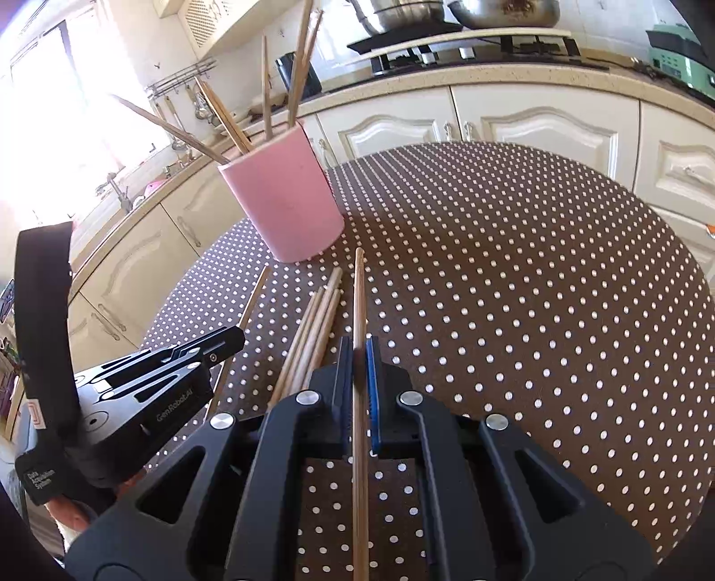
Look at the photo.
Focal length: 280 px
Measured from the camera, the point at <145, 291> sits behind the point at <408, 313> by 57.9 centimetres.
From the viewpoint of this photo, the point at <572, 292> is 13.4 centimetres away.
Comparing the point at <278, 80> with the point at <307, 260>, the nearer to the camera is the point at <307, 260>.
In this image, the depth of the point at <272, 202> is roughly 21.4 centimetres.
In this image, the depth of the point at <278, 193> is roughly 21.0 centimetres.
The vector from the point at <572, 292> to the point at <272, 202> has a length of 23.0 centimetres.
